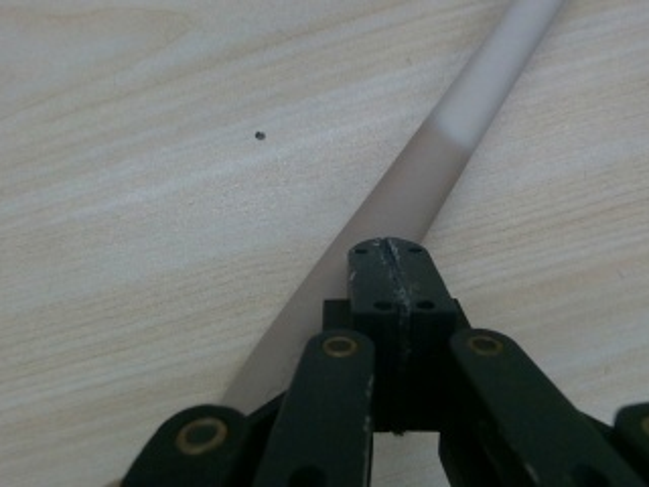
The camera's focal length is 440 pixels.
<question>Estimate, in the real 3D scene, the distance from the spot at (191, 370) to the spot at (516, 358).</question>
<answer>0.093 metres</answer>
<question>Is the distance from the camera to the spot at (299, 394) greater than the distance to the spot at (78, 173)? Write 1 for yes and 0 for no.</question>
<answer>0</answer>
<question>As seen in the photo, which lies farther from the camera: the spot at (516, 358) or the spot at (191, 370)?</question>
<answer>The spot at (191, 370)</answer>
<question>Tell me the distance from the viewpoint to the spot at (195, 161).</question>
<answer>0.134 metres</answer>
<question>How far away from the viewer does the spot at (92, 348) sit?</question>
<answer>0.130 metres</answer>
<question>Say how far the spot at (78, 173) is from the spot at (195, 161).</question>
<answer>0.035 metres</answer>
